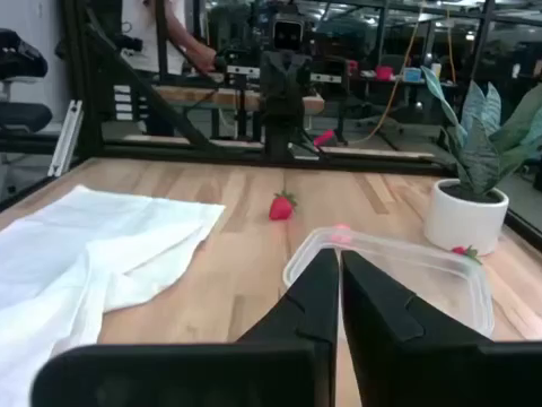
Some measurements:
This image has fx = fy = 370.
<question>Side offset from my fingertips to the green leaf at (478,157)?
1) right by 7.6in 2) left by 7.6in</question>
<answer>1</answer>
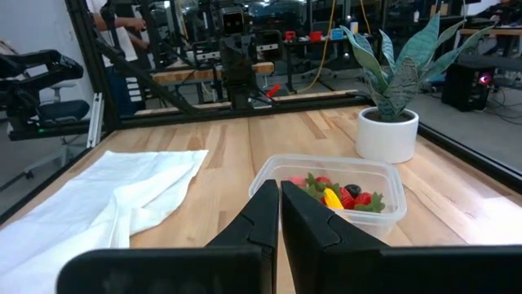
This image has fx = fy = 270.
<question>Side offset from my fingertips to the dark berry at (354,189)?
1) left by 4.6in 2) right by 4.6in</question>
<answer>2</answer>
